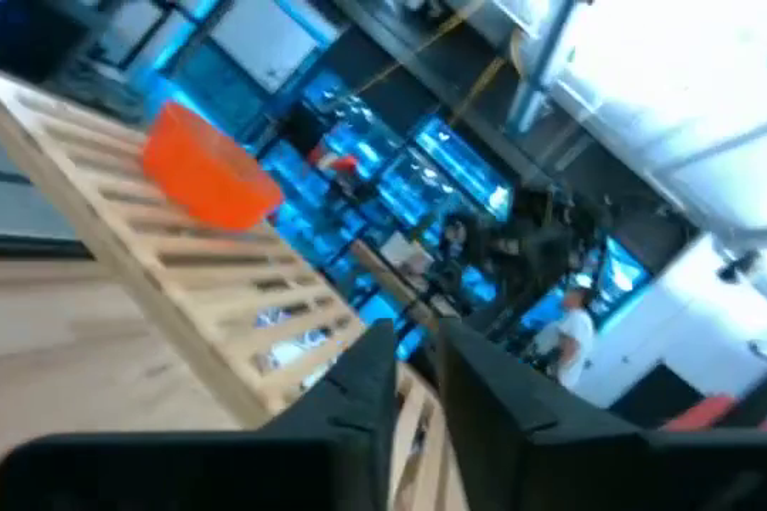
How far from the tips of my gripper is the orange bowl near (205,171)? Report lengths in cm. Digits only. 26.8
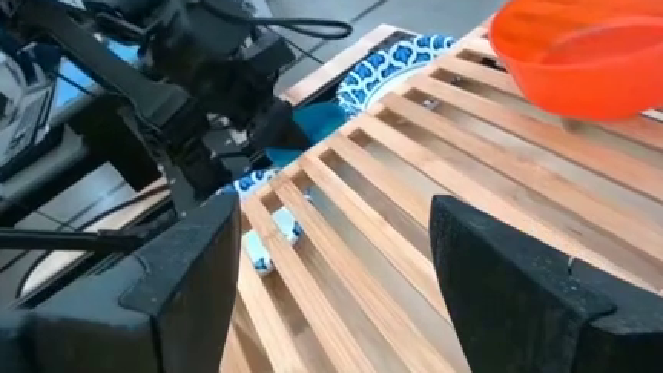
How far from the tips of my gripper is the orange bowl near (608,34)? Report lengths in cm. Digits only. 30.3
